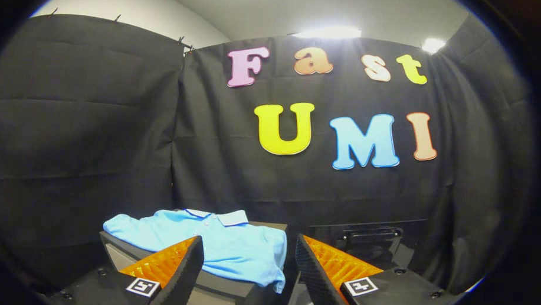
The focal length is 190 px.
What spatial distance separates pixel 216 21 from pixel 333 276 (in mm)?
2927

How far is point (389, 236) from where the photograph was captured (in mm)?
387

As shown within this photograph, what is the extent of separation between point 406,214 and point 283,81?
1.088m

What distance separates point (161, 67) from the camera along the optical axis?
926 mm

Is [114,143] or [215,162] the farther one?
[215,162]

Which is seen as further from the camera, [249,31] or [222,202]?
[249,31]

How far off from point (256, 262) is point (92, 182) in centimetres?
75.5

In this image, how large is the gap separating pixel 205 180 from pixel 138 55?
0.914 metres

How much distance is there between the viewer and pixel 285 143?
998 mm

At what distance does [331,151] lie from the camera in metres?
0.941

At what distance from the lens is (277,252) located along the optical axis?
321 mm

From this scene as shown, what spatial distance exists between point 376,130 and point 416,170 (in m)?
0.337

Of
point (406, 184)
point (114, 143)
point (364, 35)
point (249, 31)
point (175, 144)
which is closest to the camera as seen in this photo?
point (114, 143)

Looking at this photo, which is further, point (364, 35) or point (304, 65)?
point (364, 35)

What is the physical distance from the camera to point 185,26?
135.4cm

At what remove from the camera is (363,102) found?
927 mm

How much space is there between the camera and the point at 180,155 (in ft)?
3.149

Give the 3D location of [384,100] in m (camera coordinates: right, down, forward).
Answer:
(0.631, -0.335, 0.897)

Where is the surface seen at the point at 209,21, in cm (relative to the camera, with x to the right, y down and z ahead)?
(-76.3, -205.9, 193.5)

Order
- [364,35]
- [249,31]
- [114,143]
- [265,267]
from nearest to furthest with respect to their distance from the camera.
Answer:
[265,267], [114,143], [364,35], [249,31]

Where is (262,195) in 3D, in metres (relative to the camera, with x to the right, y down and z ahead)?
(-0.038, 0.256, 0.975)

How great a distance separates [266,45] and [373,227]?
4.153 feet

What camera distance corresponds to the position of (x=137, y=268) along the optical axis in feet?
0.236
